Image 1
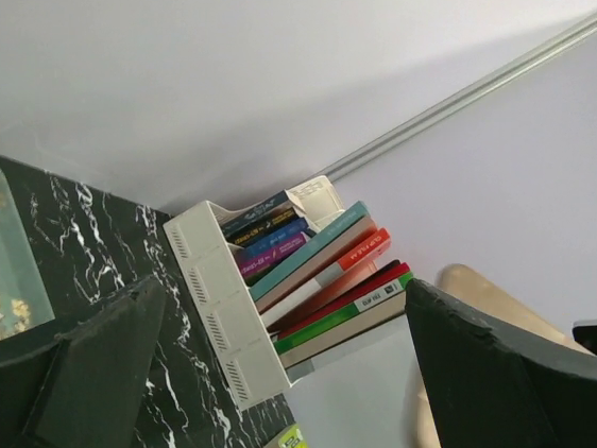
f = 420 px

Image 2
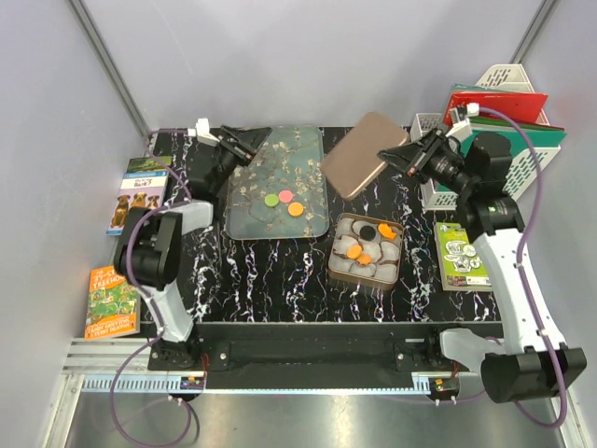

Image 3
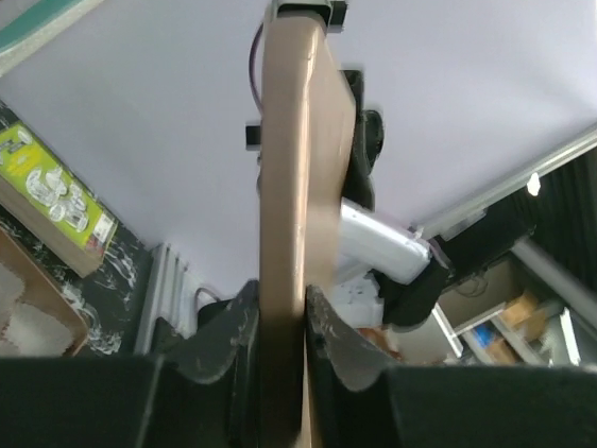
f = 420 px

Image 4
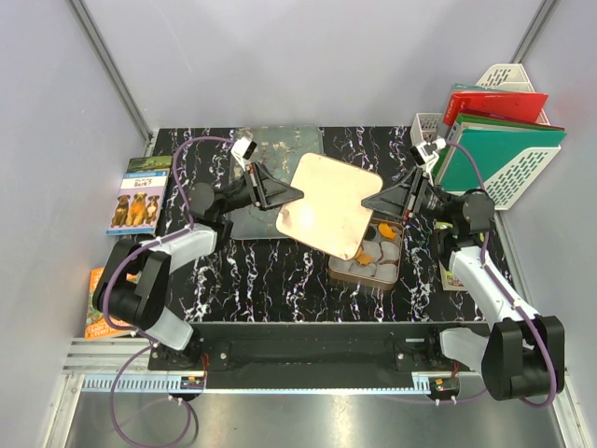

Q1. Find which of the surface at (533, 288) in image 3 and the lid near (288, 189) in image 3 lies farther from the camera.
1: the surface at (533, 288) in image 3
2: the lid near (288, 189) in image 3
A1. 1: the surface at (533, 288) in image 3

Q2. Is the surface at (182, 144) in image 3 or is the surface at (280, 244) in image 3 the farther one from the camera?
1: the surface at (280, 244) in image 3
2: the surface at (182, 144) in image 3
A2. 2: the surface at (182, 144) in image 3

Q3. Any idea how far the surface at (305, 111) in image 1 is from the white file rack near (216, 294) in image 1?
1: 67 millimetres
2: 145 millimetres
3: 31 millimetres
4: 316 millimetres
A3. 4: 316 millimetres

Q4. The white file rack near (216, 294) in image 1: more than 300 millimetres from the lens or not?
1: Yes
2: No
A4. 1: Yes

